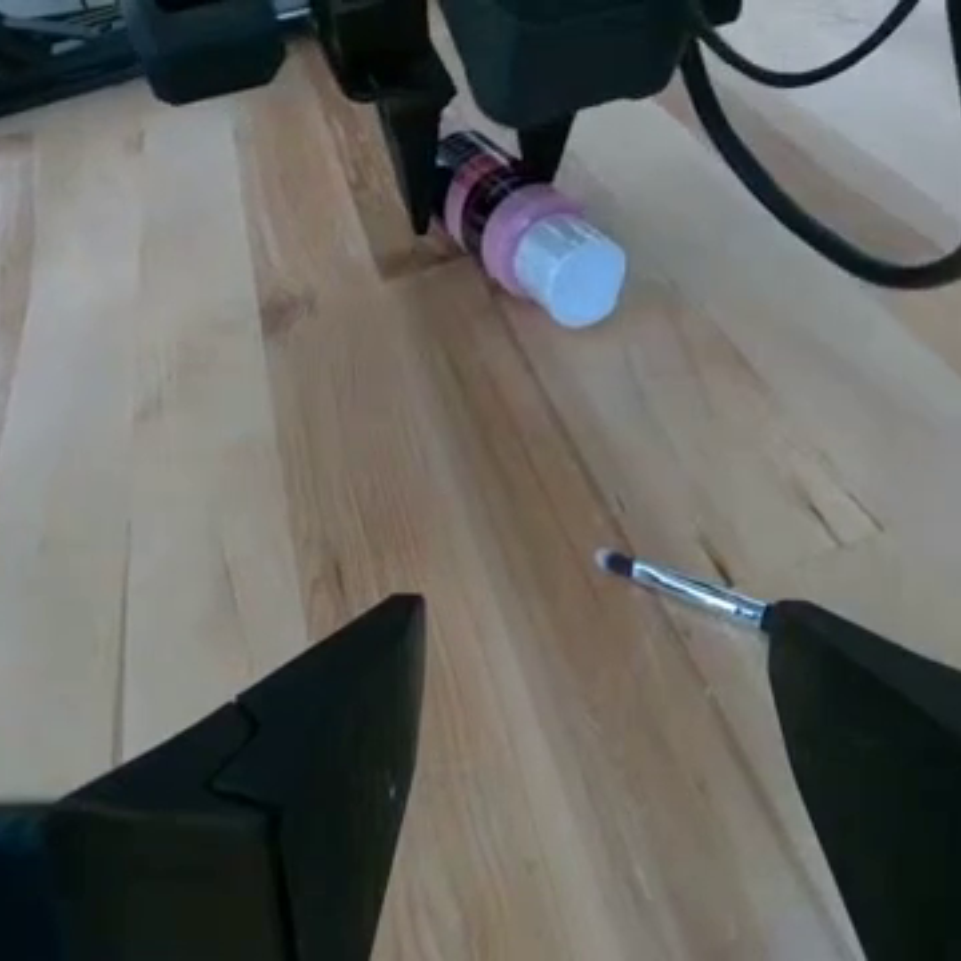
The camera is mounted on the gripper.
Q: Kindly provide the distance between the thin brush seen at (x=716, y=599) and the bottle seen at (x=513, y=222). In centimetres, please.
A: roughly 12.7 cm
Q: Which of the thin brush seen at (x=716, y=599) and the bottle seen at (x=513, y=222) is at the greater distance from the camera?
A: The bottle, by depth.
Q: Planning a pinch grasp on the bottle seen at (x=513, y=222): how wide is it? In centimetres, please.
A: Best guess: 3.0 cm.
